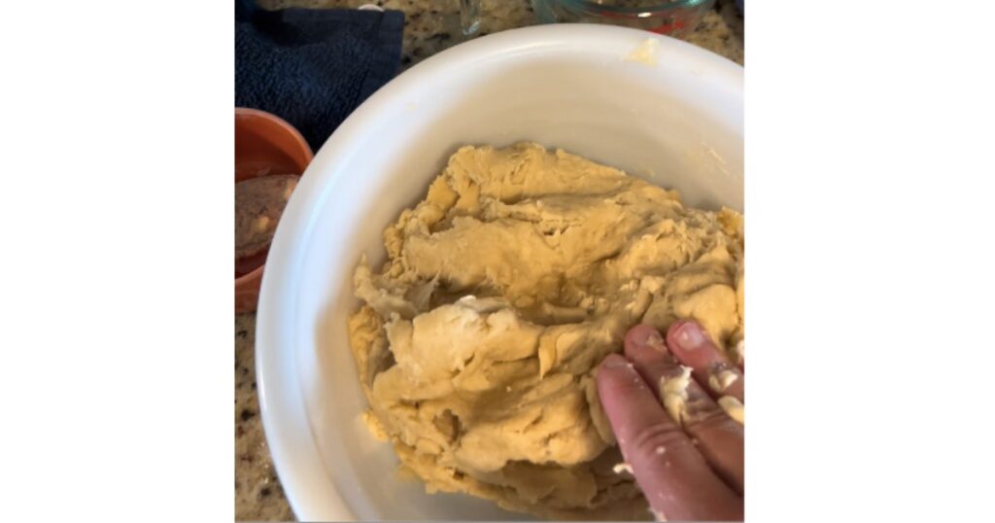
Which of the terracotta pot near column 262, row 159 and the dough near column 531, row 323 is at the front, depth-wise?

the dough

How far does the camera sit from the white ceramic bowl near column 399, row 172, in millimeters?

479 mm

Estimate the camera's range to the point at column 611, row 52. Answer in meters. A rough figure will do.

0.47 m

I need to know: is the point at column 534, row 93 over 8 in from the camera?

yes

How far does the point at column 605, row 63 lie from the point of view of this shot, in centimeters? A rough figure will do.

47 cm

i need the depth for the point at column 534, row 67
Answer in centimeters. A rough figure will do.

48 cm

